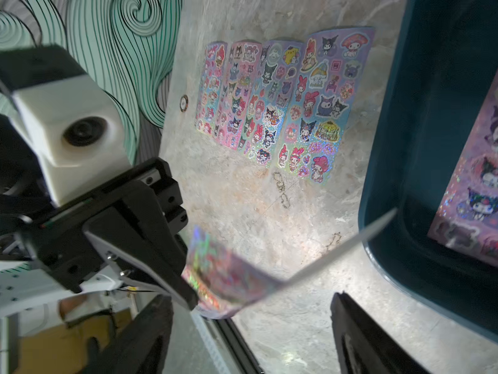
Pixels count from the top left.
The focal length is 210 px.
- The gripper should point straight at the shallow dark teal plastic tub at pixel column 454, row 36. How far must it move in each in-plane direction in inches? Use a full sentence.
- To face the shallow dark teal plastic tub at pixel column 454, row 36 head-on, the hand should translate 6.7 inches to the right and 4.4 inches up.
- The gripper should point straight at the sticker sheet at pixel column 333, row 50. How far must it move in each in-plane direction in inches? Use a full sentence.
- To face the sticker sheet at pixel column 333, row 50 head-on, the hand should translate 3.9 inches to the right and 4.3 inches up.
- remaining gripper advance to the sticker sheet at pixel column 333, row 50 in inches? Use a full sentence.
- Only counting the approach direction, the sticker sheet at pixel column 333, row 50 is forward of the fingertip plane by 8.8 inches.
